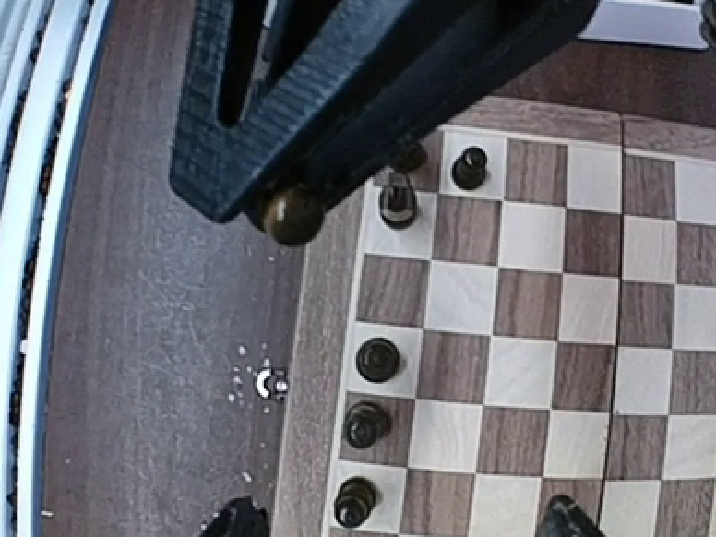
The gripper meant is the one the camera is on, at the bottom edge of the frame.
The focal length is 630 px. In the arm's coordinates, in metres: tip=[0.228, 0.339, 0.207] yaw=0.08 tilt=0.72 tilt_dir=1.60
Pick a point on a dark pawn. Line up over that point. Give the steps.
Dark pawn: at (357, 497)
Going straight down, the gripper lands at: (381, 442)
Offset right in the image ≈ -0.010 m
Offset up in the image ≈ -0.023 m
Image right, in the arm's axes = (cos(yaw), sin(yaw)) = (cos(0.08), sin(0.08)) = (0.997, 0.080)
Image up, in the arm's axes = (-sin(yaw), cos(yaw)) = (-0.080, 0.997)
Move = offset right × image right + offset up × image up = -0.010 × (0.997, 0.080) + (-0.023) × (-0.080, 0.997) = (-0.008, -0.024) m
Goal = tip + move = (0.228, 0.339) + (-0.008, -0.024) = (0.220, 0.315) m
Distance to move = √((-0.008)² + (-0.024)²) = 0.025 m
Lined up already (within 0.02 m)? 0.025 ≥ 0.02, so no
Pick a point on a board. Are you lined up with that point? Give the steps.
Board: at (558, 303)
Going straight down, the gripper lands at: (381, 442)
Offset right in the image ≈ 0.079 m
Offset up in the image ≈ 0.058 m
Image right, in the arm's axes = (cos(yaw), sin(yaw)) = (cos(0.08), sin(0.08)) = (0.997, 0.080)
Image up, in the arm's axes = (-sin(yaw), cos(yaw)) = (-0.080, 0.997)
Move = offset right × image right + offset up × image up = 0.079 × (0.997, 0.080) + 0.058 × (-0.080, 0.997) = (0.074, 0.064) m
Goal = tip + move = (0.228, 0.339) + (0.074, 0.064) = (0.302, 0.403) m
Distance to move = √(0.074² + 0.064²) = 0.098 m
Lined up (within 0.02 m)? 0.098 ≥ 0.02, so no
